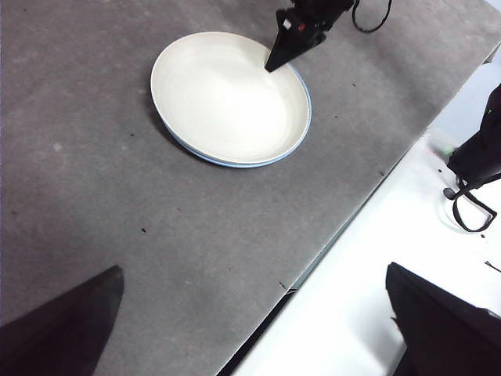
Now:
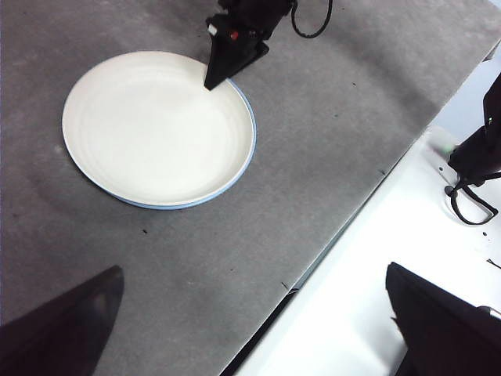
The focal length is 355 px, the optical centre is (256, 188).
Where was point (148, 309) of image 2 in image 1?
[146, 308]
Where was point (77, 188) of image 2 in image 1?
[76, 186]
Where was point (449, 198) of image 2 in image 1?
[451, 202]
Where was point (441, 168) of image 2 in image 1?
[440, 170]
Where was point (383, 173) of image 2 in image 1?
[382, 174]
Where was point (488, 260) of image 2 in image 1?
[485, 262]
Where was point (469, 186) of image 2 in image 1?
[470, 191]
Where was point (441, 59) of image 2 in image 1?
[442, 61]
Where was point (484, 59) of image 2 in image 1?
[484, 62]
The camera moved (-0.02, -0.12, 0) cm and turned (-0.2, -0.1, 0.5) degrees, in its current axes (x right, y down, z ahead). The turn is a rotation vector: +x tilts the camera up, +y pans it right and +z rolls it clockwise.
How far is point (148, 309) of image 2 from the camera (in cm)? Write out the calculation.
Match in image 1: (146, 308)
Lens distortion: small
Without the rotation = (146, 308) rotated by (0.2, 0.1, -0.5) degrees = (148, 308)
Parallax in y = 308 - 309 = -1 px, too small to triangulate
Depth ≈ 33.9 cm
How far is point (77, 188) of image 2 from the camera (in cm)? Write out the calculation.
Match in image 1: (76, 186)
Lens distortion: small
Without the rotation = (76, 186) rotated by (0.2, 0.1, -0.5) degrees = (77, 186)
Parallax in y = 186 - 188 = -2 px, too small to triangulate
Depth ≈ 37.7 cm
